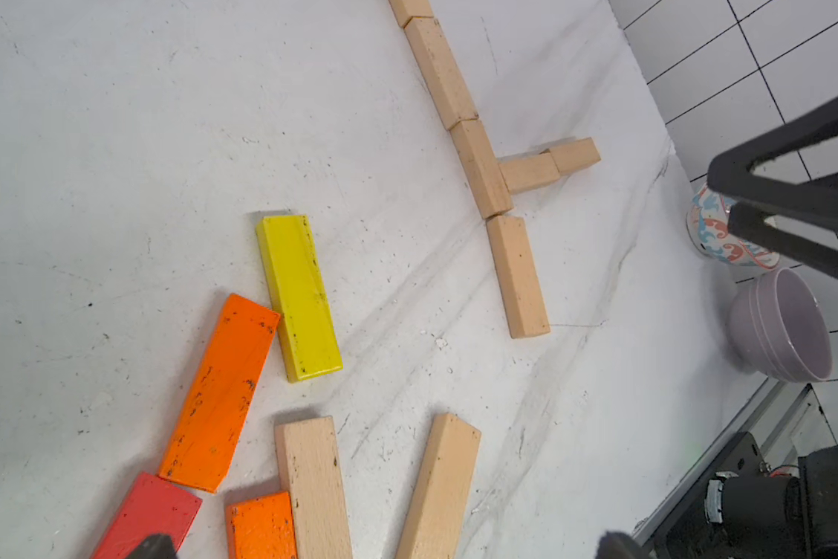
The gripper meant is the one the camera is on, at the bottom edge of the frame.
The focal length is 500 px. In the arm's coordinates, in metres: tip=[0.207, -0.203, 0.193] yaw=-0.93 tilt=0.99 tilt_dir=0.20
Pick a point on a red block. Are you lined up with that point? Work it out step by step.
Red block: pixel (160, 506)
Spot straight below the gripper: (172, 517)
Error right in the image ~ -0.009 m
Error up in the image ~ 0.005 m
Image right, in the arm's axes = (cos(yaw), sin(yaw)) = (cos(-0.93), sin(-0.93)) = (0.598, -0.802)
Image up, in the arm's axes = (-sin(yaw), cos(yaw)) = (0.802, 0.598)
Move = error right * image right + error up * image up = -0.009 * (0.598, -0.802) + 0.005 * (0.802, 0.598) = (-0.001, 0.010) m
Goal = tip + move = (0.207, -0.203) + (-0.001, 0.010) = (0.206, -0.193) m
Distance to move = sqrt((-0.001)**2 + 0.010**2) = 0.010 m
Lined up (within 0.02 m)? 0.010 < 0.02, so yes
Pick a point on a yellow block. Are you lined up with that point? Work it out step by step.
Yellow block: pixel (284, 234)
Spot straight below the gripper: (172, 517)
Error right in the image ~ 0.037 m
Error up in the image ~ 0.138 m
Image right, in the arm's axes = (cos(yaw), sin(yaw)) = (cos(-0.93), sin(-0.93)) = (0.598, -0.802)
Image up, in the arm's axes = (-sin(yaw), cos(yaw)) = (0.802, 0.598)
Move = error right * image right + error up * image up = 0.037 * (0.598, -0.802) + 0.138 * (0.802, 0.598) = (0.133, 0.053) m
Goal = tip + move = (0.207, -0.203) + (0.133, 0.053) = (0.340, -0.150) m
Distance to move = sqrt(0.133**2 + 0.053**2) = 0.143 m
Lined up (within 0.02 m)? 0.143 >= 0.02, so no
